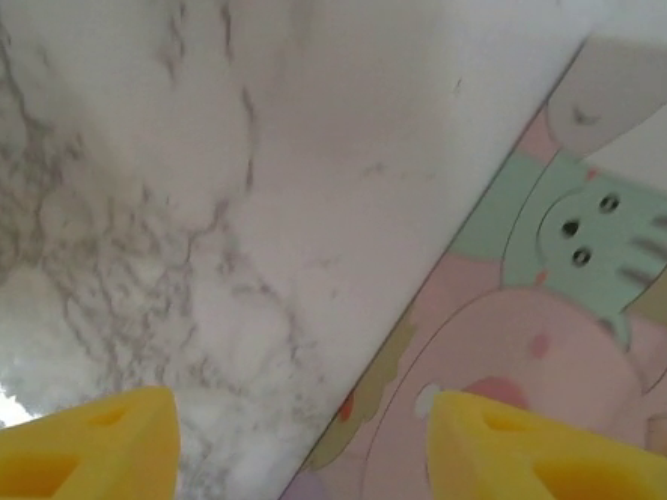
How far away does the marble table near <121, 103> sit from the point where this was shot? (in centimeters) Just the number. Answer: 9.7
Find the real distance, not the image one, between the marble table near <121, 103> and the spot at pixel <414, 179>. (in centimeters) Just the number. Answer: 7.0
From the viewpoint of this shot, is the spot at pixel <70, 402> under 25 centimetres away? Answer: Yes
